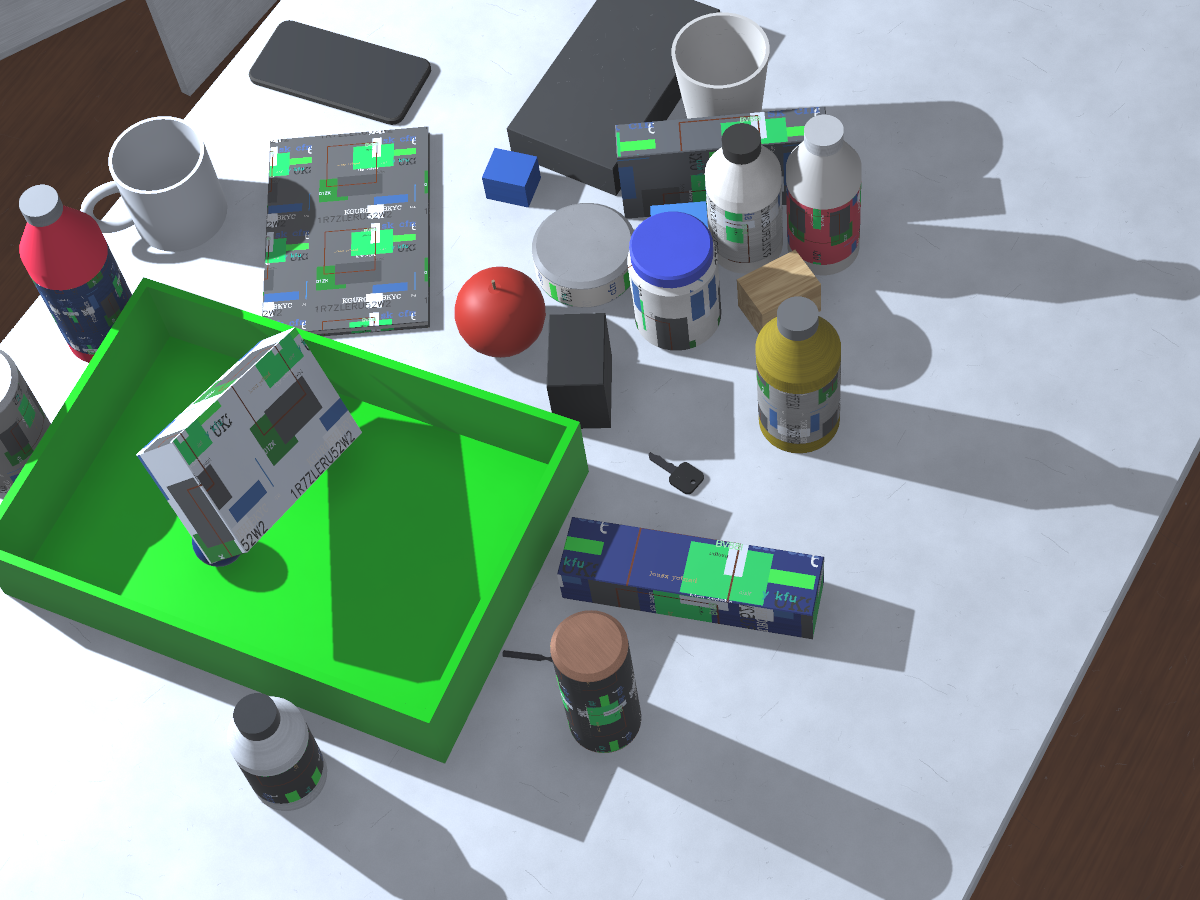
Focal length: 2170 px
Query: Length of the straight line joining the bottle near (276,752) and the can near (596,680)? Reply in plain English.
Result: ~0.23 metres
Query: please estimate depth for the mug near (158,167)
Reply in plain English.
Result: Roughly 1.84 metres.
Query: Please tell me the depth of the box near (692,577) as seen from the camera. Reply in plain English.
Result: Maybe 1.59 metres.
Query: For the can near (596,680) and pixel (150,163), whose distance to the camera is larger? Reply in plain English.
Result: Pixel (150,163).
